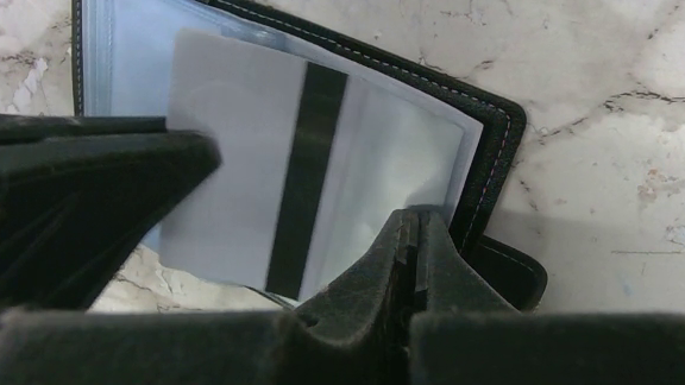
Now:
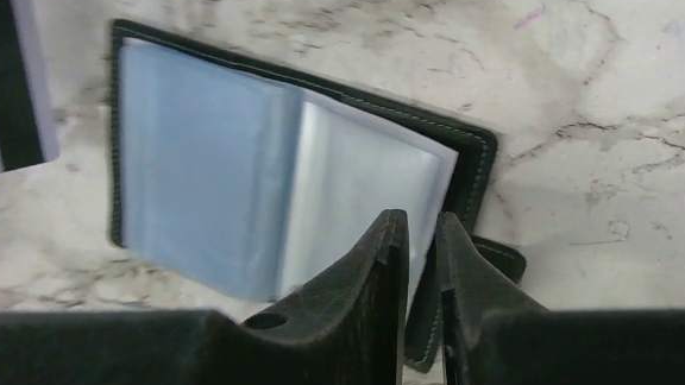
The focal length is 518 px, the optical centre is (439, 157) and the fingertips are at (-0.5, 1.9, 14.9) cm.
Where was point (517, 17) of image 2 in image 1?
out of view
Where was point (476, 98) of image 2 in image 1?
[500, 52]
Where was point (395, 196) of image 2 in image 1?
[394, 177]
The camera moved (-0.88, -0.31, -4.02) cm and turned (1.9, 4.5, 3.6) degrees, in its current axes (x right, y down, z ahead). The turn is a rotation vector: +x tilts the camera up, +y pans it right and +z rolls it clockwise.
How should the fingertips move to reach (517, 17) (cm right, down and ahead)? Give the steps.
Match in image 1: out of view, so can't triangulate
Depth by eye ≈ 16.3 cm
Right of the camera = (x - centre x) · depth / focal length = (517 - 439) · 16.3 / 518 = 2.5 cm
Down from the camera = (y - centre y) · depth / focal length = (17 - 157) · 16.3 / 518 = -4.4 cm
Offset = (right, down, depth) - fingertips = (2.5, -4.4, 16.3) - (-0.5, 1.9, 14.9) = (3.0, -6.3, 1.4) cm
If I closed now, would that point be between the fingertips? no
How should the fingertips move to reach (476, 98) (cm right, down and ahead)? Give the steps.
Match in image 1: (500, 52)
Lens distortion: small
With the camera's turn undone = (500, 52) rotated by (-1.9, -4.5, -3.6) degrees = (453, 68)
Parallax in y = 68 - 98 = -30 px
Pixels from centre = 68 - 157 = -89 px
Depth = (focal length · move down - pixels from centre · move ahead) / parallax = (518 · (-0.31) - (-89) · (-4.02)) / (-30) = (-160.58 - 357.78) / (-30) = -518.36 / (-30) = 17.3 cm
Right of the camera = (x - centre x) · depth / focal length = (476 - 439) · 17.3 / 518 = 1.2 cm
Down from the camera = (y - centre y) · depth / focal length = (98 - 157) · 17.3 / 518 = -2.0 cm
Offset = (right, down, depth) - fingertips = (1.2, -2.0, 17.3) - (-0.5, 1.9, 14.9) = (1.7, -3.9, 2.4) cm
If I closed now, would that point be between the fingertips? no
